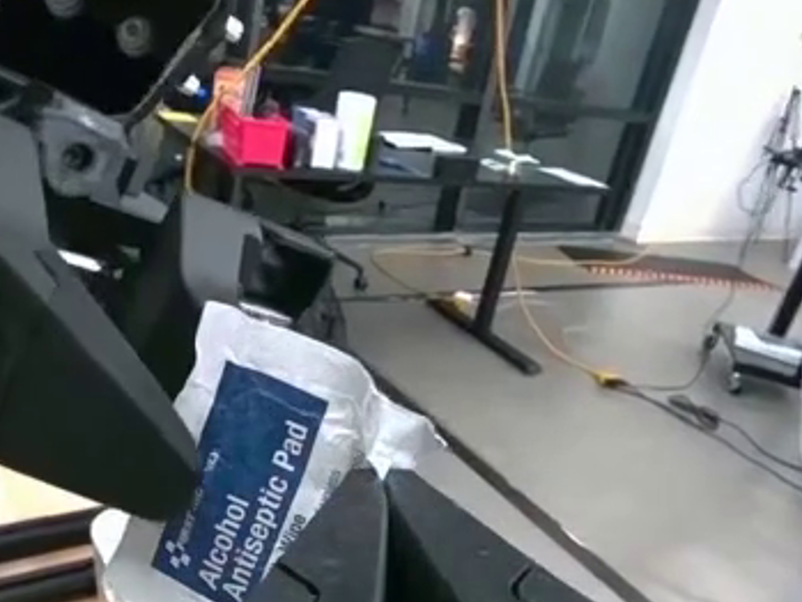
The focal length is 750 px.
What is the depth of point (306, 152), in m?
2.151
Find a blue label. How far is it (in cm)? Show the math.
Location: (217, 545)
Edges: (206, 595), (285, 385)
Size in the image = sqrt((285 - 206)**2 + (595 - 385)**2) = 224 px
Physical size ~ 3.5 cm
Distance = focal length * physical size / size in the image = 750 * 3.5 / 224 = 11.7 cm
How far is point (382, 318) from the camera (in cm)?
326.7
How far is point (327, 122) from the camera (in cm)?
214.6
